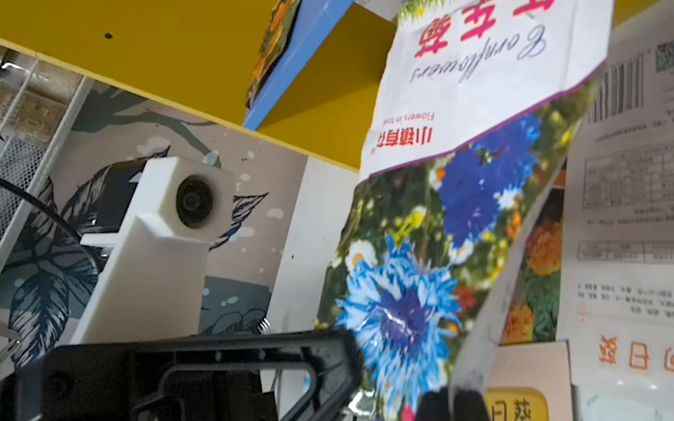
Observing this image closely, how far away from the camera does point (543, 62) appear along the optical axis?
11.4cm

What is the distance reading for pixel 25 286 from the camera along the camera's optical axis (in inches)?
28.92

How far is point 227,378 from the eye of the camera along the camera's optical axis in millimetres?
187

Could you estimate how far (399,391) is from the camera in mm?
136

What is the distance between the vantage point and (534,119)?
4.43 inches

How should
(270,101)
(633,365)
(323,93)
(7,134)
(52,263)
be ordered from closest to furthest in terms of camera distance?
(633,365)
(270,101)
(323,93)
(7,134)
(52,263)

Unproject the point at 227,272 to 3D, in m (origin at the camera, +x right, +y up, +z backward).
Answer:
(-0.162, -0.087, -0.817)

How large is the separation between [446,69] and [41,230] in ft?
2.399

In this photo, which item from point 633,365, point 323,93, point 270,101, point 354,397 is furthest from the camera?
point 323,93

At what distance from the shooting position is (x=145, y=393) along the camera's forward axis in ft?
0.588

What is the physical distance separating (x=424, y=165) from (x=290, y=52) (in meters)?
0.236

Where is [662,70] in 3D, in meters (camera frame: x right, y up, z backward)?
(0.162, 0.064, -0.196)

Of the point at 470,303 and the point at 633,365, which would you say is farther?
the point at 633,365

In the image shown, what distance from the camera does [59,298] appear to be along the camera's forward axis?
74.5 cm

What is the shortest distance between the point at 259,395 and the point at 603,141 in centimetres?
19.8

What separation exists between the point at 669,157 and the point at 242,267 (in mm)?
712

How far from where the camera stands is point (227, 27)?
0.500 meters

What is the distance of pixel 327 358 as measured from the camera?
159 millimetres

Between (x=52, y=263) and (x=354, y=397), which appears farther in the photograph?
(x=52, y=263)

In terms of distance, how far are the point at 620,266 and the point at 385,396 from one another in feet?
0.442

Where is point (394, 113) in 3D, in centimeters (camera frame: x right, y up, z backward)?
(2.3, 3.5, -17.4)

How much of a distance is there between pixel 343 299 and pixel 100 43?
393 millimetres

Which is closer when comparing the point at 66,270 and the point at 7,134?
the point at 7,134
